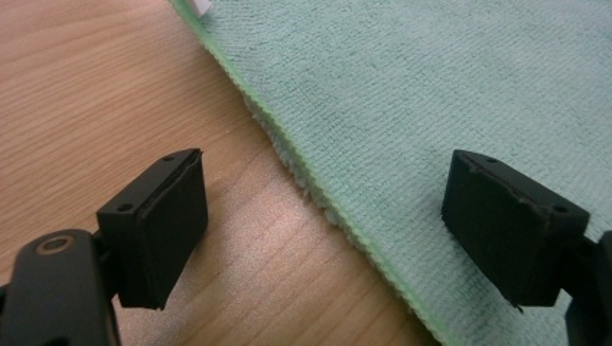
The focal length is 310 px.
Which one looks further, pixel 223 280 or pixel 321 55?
pixel 321 55

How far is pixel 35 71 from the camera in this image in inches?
4.97

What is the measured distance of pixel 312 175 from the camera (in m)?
0.094

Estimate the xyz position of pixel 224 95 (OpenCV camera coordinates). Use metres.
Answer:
(-0.032, -0.030, 0.122)

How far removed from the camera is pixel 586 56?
126mm

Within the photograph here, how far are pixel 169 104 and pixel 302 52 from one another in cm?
5.5

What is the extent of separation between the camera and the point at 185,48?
133 mm

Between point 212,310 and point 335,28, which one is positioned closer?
point 212,310

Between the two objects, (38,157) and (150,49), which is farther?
(150,49)

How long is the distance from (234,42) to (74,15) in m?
0.083

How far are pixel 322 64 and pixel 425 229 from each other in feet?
0.222

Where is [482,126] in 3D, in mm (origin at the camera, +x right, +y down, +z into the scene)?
(61, -16, 108)

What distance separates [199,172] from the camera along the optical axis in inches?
3.39

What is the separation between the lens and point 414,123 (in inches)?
4.18

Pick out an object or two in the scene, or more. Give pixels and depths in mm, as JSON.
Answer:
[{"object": "cloth", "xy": [433, 92], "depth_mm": 113}]

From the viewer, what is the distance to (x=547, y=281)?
0.214 feet

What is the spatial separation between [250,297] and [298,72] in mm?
77

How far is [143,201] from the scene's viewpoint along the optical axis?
6.4cm
